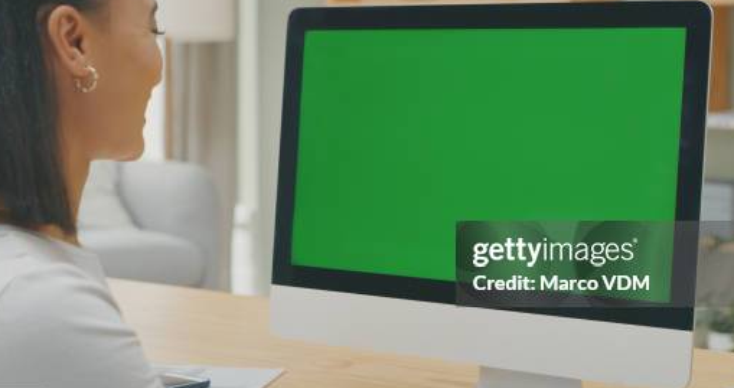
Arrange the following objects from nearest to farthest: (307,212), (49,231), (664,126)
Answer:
1. (49,231)
2. (664,126)
3. (307,212)

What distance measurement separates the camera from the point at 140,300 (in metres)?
2.90

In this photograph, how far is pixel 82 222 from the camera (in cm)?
615

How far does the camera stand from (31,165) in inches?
53.7

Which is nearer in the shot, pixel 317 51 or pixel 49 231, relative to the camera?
pixel 49 231

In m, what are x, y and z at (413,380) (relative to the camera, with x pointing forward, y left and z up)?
(2.18, -0.05, -0.21)

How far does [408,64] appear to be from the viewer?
2027 millimetres

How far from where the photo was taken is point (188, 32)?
694 centimetres

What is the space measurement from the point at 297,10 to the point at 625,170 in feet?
1.65

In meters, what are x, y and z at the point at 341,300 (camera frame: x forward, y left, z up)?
(2.08, 0.03, -0.11)

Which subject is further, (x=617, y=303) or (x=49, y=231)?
(x=617, y=303)

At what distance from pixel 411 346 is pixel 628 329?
0.29m

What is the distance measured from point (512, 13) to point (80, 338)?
771 mm

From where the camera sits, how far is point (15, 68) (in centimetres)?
137

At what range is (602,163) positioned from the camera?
183cm

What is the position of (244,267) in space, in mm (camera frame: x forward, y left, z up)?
(8122, 515, -309)

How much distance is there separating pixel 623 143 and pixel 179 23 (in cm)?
519

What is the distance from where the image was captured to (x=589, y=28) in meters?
1.85

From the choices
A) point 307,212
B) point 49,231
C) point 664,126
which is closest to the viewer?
point 49,231

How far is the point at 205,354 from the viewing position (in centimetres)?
239

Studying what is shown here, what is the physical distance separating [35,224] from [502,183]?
0.65 m

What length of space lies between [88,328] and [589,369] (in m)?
0.67

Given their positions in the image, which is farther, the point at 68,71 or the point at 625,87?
the point at 625,87
